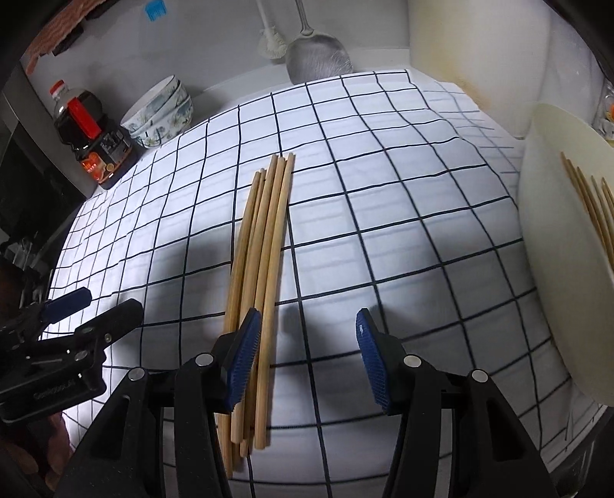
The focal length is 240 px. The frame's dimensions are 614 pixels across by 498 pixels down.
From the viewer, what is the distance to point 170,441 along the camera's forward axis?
0.111m

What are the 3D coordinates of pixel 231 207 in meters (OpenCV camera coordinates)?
(-0.068, -0.048, 0.198)

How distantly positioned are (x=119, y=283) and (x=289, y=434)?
0.722 ft

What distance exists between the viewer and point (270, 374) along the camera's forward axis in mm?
128

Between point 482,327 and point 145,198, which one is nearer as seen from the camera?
point 482,327

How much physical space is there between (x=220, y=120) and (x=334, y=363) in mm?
311

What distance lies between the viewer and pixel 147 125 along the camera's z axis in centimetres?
24.0

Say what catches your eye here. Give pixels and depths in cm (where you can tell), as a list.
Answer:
- white black-gridded cloth [384,199]: 16.8 cm
- cream basin [549,238]

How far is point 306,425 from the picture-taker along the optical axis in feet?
0.359

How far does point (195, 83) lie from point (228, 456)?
50.5 centimetres

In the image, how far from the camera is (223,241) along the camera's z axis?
0.182 metres

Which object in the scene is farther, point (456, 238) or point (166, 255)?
point (166, 255)

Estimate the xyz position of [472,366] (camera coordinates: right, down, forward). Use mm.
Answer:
(96, 61, 103)

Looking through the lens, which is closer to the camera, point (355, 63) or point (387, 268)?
point (387, 268)

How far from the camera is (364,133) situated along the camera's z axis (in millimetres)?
209

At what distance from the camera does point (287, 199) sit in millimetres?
186

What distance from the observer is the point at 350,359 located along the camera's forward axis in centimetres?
12.4

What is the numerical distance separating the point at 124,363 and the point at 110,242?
0.174 m
